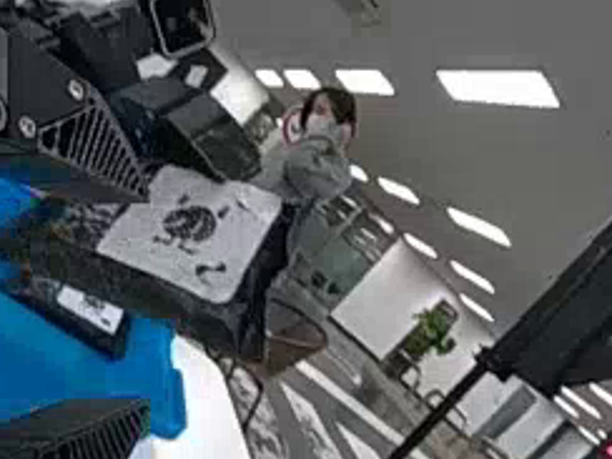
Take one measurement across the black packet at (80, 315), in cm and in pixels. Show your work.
True size ≈ 13.3 cm
Edges: (5, 278), (126, 339)
Size in the image = √((126 − 5)² + (339 − 278)²) = 136 px
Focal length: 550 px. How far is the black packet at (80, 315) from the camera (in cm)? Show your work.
Depth = focal length × true size ÷ size in the image = 550 × 13.3 ÷ 136 = 53.8 cm
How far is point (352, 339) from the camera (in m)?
7.395
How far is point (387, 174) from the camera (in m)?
7.027
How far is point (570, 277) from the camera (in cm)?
191.0
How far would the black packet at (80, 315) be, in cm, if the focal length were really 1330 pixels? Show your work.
Depth = focal length × true size ÷ size in the image = 1330 × 13.3 ÷ 136 = 130.1 cm
